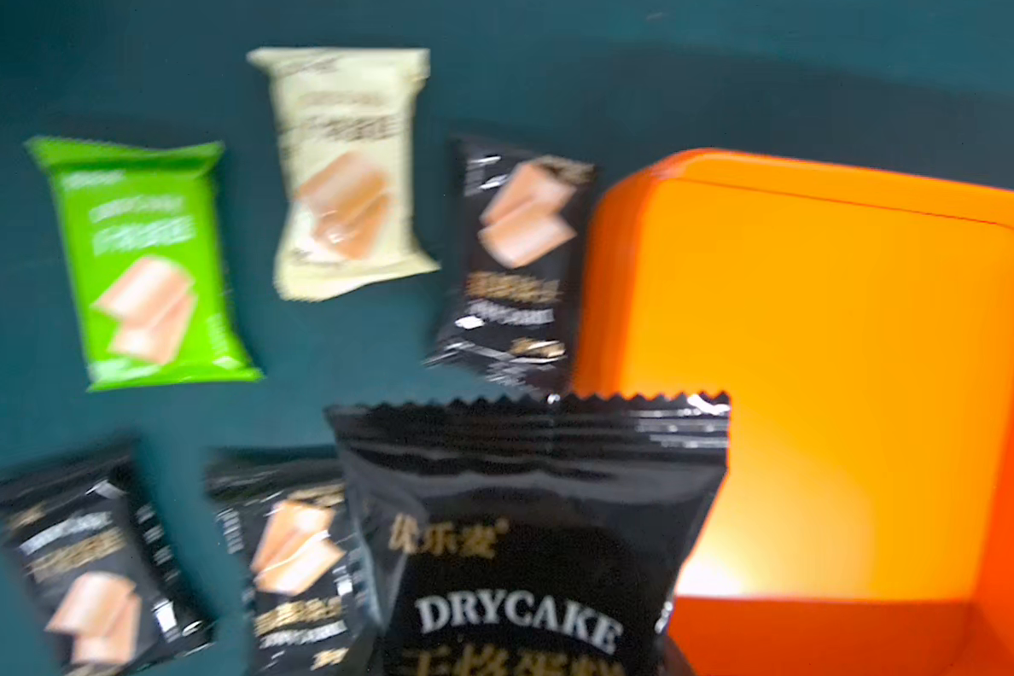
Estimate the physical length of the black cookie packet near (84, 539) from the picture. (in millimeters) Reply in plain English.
Approximately 75 mm.

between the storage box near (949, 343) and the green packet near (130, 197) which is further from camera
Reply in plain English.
The storage box is deeper.

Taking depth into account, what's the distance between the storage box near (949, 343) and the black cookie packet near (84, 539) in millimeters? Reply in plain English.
Around 320 mm.

